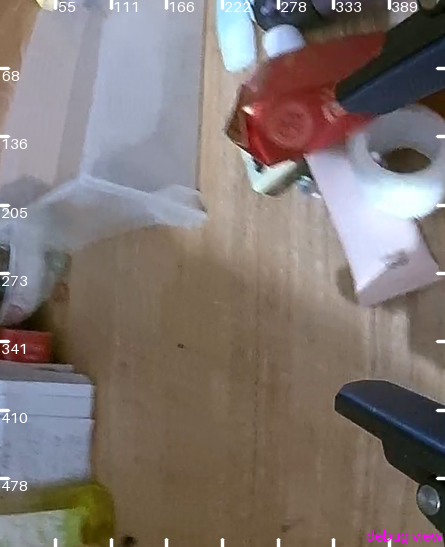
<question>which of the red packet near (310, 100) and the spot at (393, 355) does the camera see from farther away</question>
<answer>The spot at (393, 355).</answer>
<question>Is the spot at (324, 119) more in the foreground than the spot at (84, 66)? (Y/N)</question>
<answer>Y.</answer>
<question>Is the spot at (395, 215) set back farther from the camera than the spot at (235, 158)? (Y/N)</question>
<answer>N.</answer>
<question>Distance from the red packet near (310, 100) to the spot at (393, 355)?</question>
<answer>10.1 centimeters.</answer>
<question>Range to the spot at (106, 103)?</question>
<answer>19.7 centimeters.</answer>
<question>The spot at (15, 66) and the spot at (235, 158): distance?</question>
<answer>35.6 centimeters.</answer>
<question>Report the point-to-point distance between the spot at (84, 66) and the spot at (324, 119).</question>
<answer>31.6 centimeters.</answer>
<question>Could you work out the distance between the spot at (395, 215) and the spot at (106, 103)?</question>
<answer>14.6 centimeters.</answer>
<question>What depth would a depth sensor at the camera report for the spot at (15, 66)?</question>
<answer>41.6 centimeters.</answer>
